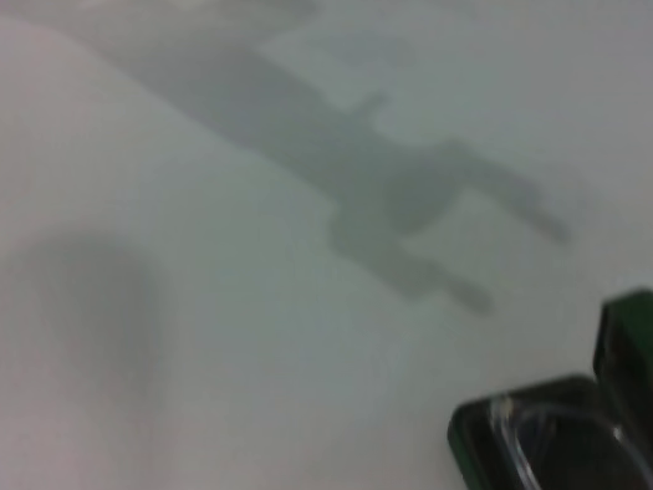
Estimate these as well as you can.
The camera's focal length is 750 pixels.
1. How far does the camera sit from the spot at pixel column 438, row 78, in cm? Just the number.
44.4
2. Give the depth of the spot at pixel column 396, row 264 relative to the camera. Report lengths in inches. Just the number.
13.8
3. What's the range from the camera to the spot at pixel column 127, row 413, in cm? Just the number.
29.6
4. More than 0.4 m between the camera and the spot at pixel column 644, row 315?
nope
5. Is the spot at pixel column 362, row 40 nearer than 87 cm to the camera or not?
yep
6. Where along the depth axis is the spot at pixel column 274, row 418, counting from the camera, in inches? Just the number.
11.6
